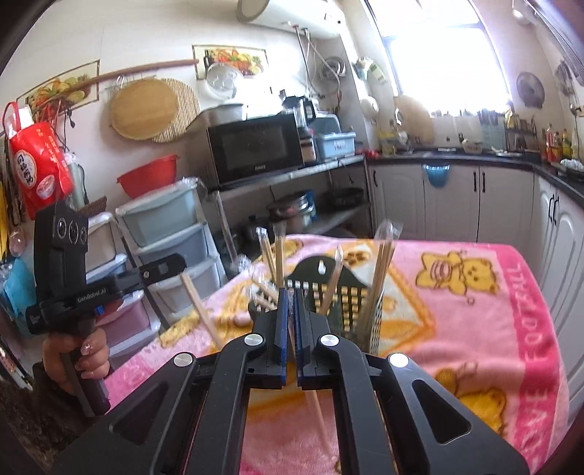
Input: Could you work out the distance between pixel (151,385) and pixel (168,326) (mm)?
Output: It's about 1001 mm.
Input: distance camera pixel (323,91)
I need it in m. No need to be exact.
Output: 1.63 m or so.
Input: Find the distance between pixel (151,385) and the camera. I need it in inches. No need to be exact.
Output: Maybe 2 in.
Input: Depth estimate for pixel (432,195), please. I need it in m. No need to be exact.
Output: Roughly 1.25 m from the viewpoint.
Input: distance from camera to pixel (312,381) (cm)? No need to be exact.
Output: Maybe 7 cm.
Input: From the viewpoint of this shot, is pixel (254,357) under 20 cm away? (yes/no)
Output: Yes.
